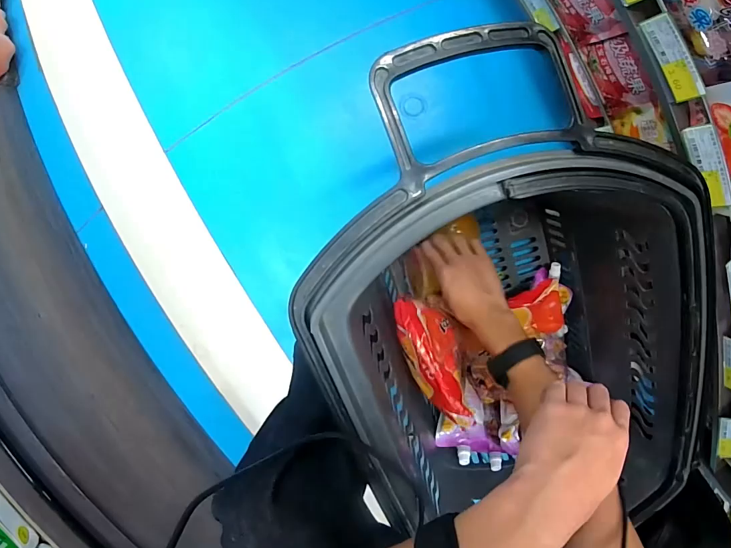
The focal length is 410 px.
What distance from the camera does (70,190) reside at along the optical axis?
0.656 metres

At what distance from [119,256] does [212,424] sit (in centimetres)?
37.9

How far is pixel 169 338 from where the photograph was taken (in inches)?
28.54

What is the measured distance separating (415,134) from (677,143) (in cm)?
40.3

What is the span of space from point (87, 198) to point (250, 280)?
387mm

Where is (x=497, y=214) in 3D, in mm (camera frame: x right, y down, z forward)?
(196, -92, 591)

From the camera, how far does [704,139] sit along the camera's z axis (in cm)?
27.5

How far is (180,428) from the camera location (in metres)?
0.716

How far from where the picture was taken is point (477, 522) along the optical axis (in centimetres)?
18.8

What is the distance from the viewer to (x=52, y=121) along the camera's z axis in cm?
62.3

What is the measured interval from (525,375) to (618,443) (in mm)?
187

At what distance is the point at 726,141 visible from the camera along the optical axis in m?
0.256

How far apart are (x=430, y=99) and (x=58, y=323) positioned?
0.710m

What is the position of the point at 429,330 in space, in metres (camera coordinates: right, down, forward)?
(0.074, 0.065, 0.469)

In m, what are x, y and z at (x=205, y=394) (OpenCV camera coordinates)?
(-0.318, 0.231, 0.741)

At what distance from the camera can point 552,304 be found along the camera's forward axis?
54.0 centimetres

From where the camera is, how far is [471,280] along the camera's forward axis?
0.497 meters

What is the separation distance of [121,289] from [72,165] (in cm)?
27.9
